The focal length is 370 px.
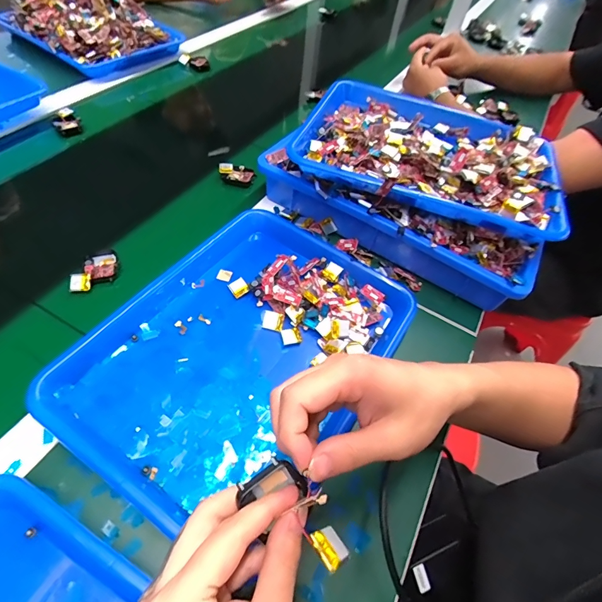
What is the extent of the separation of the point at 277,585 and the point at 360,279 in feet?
1.070

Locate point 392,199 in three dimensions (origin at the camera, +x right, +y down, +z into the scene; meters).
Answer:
(0.107, -0.120, 0.433)

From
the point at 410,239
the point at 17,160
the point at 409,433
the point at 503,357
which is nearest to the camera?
the point at 409,433

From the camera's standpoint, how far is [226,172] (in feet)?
1.799

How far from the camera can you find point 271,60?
4.103 feet

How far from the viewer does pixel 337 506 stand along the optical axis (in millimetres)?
316

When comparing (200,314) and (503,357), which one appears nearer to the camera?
(200,314)

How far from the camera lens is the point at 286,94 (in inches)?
53.16

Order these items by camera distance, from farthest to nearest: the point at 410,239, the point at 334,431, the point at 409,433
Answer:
the point at 410,239, the point at 334,431, the point at 409,433

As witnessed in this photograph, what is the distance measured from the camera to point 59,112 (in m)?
0.583

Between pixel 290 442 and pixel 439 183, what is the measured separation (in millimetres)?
369

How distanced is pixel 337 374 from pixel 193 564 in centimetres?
11.8

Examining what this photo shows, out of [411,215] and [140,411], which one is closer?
[140,411]

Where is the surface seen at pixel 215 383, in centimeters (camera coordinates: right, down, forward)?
(-8.3, 8.0, 35.8)

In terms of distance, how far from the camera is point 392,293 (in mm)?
440

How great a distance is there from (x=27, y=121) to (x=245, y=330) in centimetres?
51.5

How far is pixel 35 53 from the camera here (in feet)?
2.479

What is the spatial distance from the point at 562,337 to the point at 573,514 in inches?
30.82

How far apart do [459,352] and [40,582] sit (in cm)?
45.4

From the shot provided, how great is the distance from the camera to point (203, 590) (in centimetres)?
16.7

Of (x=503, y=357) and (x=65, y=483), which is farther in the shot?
(x=503, y=357)

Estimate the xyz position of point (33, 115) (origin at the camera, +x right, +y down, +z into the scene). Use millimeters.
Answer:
(-423, -292, 581)

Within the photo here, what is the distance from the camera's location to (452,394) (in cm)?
24.9
